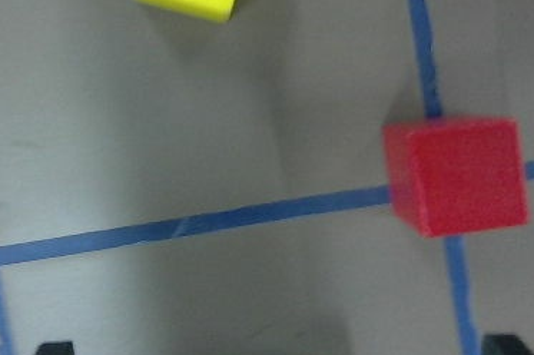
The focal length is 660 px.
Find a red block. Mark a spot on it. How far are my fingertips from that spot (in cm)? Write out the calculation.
Where the fingertips would meet: pixel (272, 351), depth ≈ 16.0 cm
Red block: pixel (457, 179), depth ≈ 29.8 cm
Ahead = object depth - fingertip depth = 29.8 - 16.0 = 13.8 cm
Right of the fingertips ≈ 9.3 cm
Down from the fingertips ≈ -2.7 cm
Total distance = √(ahead² + right² + down²) = √(13.8² + 9.3² + (-2.7)²) = 16.9 cm
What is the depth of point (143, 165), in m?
0.355
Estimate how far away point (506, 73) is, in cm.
35.0
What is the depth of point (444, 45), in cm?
34.9
